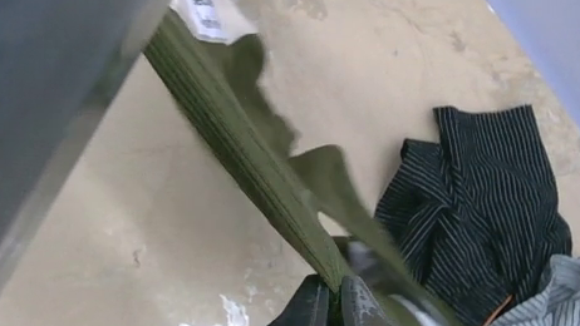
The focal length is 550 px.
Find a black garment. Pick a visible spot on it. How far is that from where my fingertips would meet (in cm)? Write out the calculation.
Where the fingertips would meet: pixel (336, 280), depth ≈ 14.6 cm
Black garment: pixel (466, 211), depth ≈ 51.5 cm
Forward = object depth − fingertip depth = 51.5 − 14.6 = 36.9 cm
Right of the fingertips ≈ 11.7 cm
Down from the fingertips ≈ 2.6 cm
Straight-line distance = √(forward² + right² + down²) = √(36.9² + 11.7² + 2.6²) = 38.8 cm
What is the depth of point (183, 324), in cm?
41.7
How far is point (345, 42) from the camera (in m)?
0.524
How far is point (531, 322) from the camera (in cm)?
49.6
